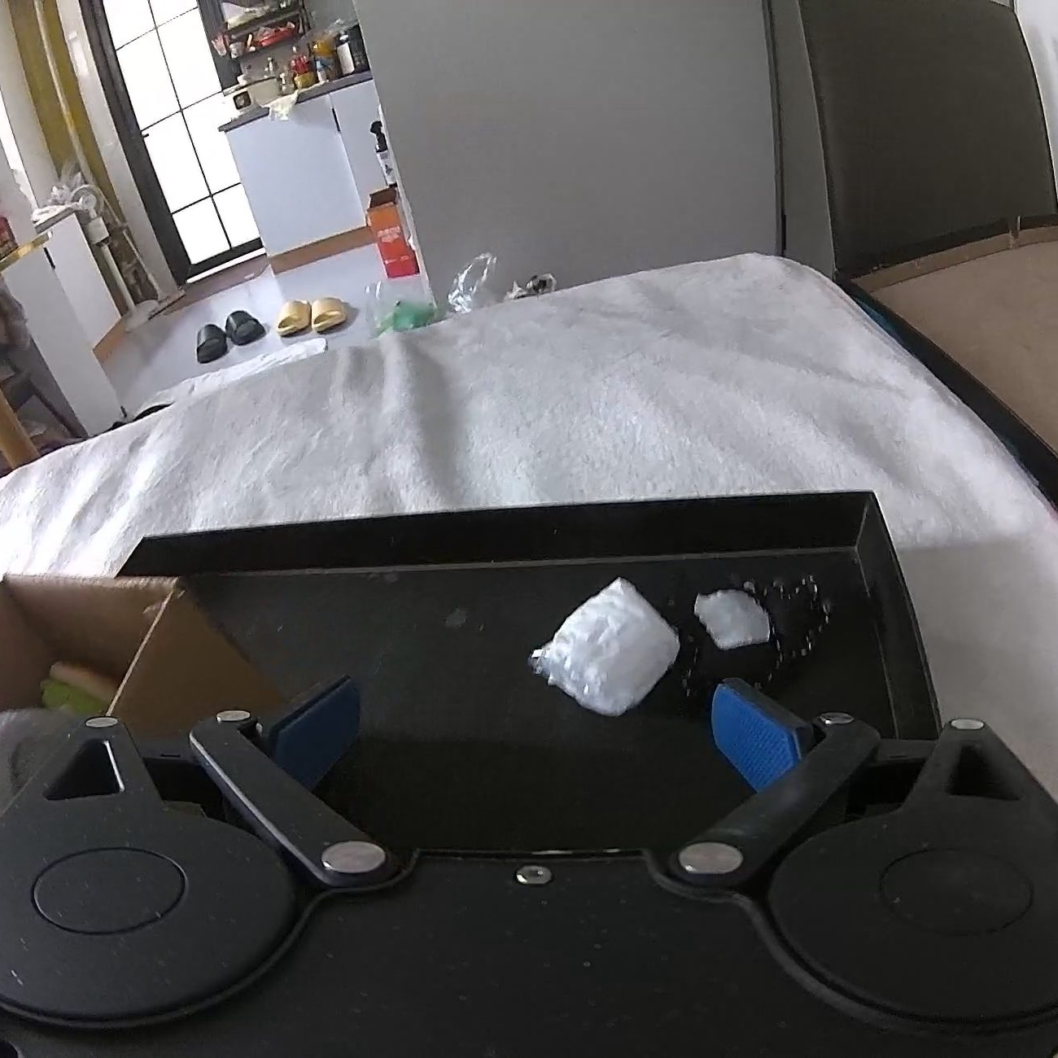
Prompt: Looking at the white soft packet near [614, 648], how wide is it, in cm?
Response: 4.4 centimetres.

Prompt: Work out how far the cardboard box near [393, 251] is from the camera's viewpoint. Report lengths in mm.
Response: 1806 millimetres.

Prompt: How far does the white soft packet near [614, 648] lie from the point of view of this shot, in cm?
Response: 20.9 centimetres.

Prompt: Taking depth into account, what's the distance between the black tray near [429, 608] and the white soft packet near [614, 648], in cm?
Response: 10.3 centimetres.

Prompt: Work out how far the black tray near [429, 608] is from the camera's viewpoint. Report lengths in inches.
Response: 10.9 inches.

